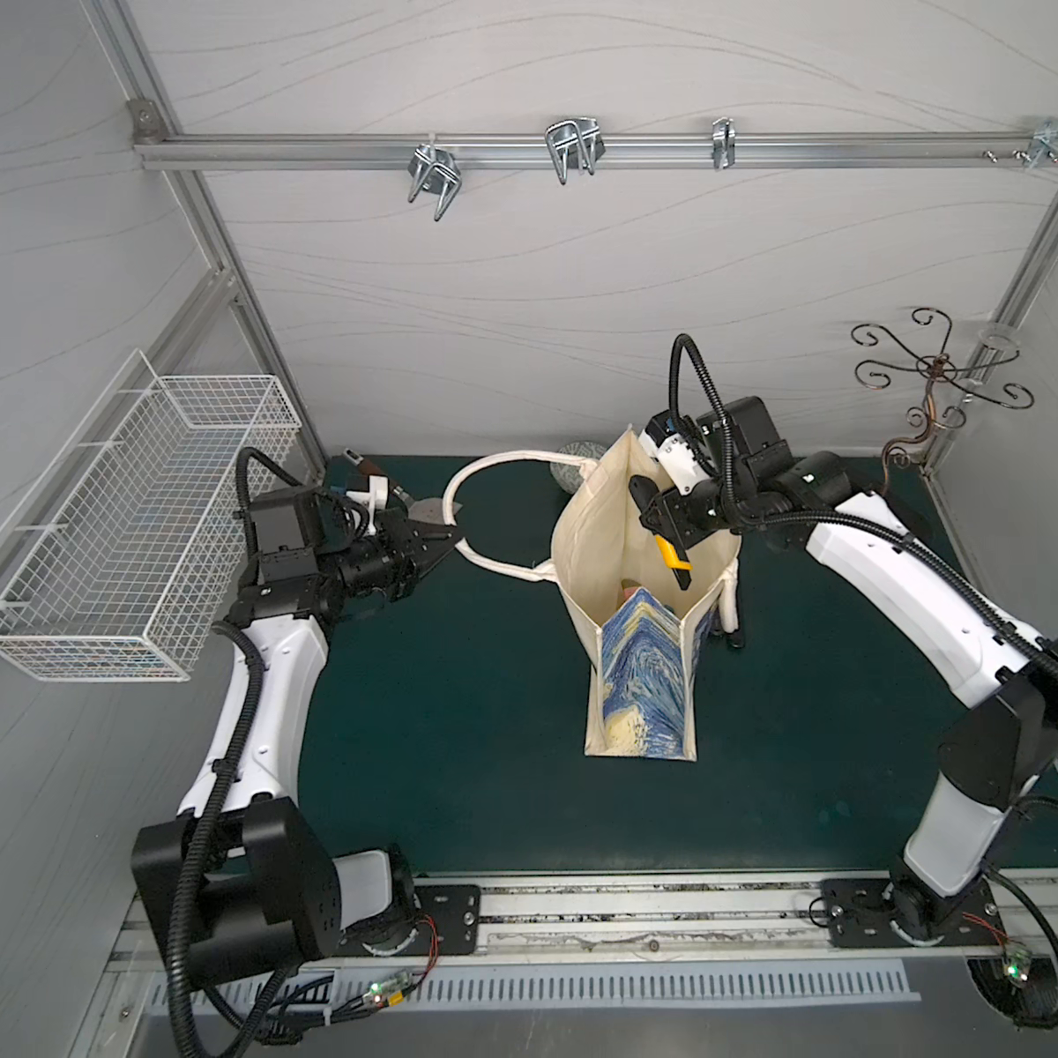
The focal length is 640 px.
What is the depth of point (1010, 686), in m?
0.457
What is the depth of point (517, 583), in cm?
73.1
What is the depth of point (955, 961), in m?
0.730
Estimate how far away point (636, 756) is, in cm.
86.3
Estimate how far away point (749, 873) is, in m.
0.798
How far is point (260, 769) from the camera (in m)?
0.437
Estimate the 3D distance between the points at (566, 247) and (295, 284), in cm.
42.3
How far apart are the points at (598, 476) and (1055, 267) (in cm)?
75.4
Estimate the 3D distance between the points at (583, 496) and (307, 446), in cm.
66.6
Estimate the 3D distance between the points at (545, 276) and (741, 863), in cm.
84.4
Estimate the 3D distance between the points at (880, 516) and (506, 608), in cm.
40.8
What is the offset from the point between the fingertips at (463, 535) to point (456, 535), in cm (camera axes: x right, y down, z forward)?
-0.6, 0.0, -1.0
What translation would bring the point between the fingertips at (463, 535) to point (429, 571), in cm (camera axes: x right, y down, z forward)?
-2.9, 4.0, -4.1
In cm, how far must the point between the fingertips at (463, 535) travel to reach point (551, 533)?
10.6
